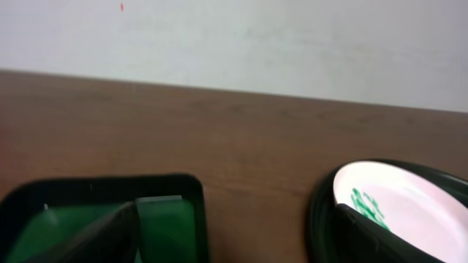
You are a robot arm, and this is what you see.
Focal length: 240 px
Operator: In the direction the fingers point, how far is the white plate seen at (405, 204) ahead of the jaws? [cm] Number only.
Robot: 18.0
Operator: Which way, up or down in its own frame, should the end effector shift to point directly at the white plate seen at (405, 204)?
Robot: down
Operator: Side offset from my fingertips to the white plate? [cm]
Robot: 23.8 to the right
